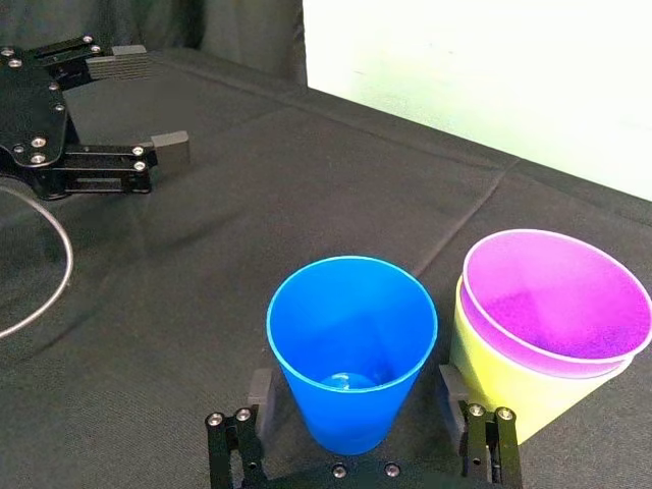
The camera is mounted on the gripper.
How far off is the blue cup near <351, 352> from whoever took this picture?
8.2 in.
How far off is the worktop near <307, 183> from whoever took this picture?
14.2 in.
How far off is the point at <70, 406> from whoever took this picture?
8.3 in.
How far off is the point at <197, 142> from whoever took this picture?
16.7 in.
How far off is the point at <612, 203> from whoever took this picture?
12.9 in.
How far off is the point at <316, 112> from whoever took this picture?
18.4 in.
